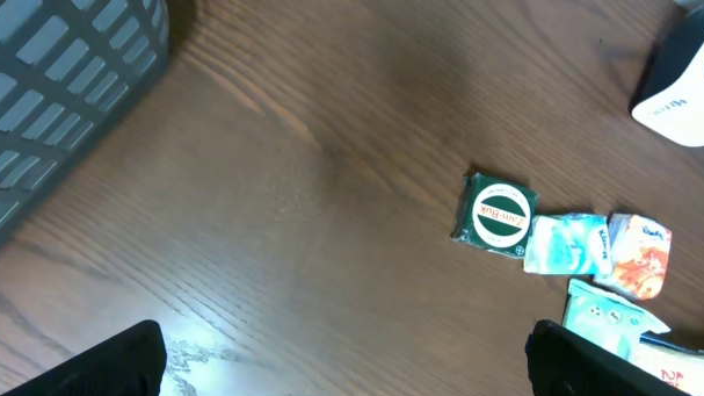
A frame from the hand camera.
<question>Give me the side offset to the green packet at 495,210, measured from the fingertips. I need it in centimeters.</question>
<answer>13.4 cm to the right</answer>
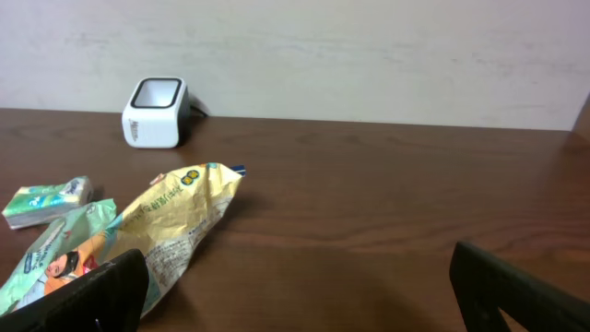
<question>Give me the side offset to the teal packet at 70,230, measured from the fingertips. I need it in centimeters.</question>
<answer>20.5 cm to the left</answer>
